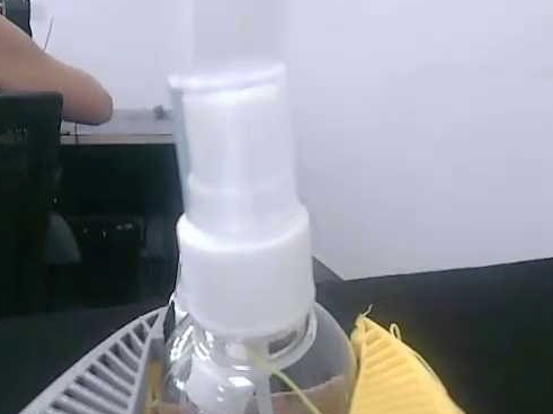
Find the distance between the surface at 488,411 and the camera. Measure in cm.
36 cm.
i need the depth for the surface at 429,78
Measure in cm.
98 cm.
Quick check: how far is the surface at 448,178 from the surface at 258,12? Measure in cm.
81 cm.
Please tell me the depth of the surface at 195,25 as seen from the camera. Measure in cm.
165 cm.
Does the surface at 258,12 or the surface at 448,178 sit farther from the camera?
The surface at 258,12.
